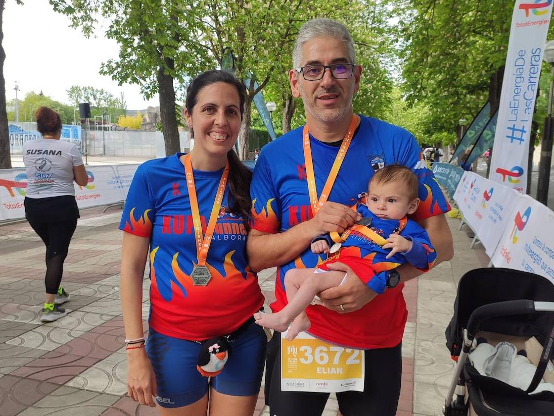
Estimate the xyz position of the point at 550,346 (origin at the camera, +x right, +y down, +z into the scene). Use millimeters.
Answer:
(1167, 592, 1860)

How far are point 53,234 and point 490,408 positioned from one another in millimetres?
4441

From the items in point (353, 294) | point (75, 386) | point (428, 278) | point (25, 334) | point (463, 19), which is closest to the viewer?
point (353, 294)

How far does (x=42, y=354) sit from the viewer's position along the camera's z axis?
12.9 feet

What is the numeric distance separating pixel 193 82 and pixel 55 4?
39.1 ft

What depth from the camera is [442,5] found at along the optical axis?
41.3 feet

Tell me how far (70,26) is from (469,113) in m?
17.7

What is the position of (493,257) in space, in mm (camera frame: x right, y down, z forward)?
(3148, 715, 6338)

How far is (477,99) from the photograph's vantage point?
20.9 m

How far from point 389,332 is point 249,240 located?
0.69m

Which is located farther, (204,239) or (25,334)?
(25,334)

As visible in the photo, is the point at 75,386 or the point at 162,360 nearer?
the point at 162,360

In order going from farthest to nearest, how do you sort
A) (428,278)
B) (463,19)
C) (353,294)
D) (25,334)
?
(463,19), (428,278), (25,334), (353,294)

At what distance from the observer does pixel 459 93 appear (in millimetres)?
18869

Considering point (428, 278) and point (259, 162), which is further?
point (428, 278)

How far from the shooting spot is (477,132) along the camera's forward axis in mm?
14058

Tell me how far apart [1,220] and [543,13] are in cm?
1099

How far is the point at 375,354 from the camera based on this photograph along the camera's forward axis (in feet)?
5.63

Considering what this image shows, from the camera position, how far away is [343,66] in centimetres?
175

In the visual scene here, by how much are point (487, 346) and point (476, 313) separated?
1.53ft

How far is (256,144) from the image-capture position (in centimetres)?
3983

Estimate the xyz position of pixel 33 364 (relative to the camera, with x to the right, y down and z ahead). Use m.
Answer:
(-2.08, 1.34, 3.75)

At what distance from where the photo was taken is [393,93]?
48.1 m
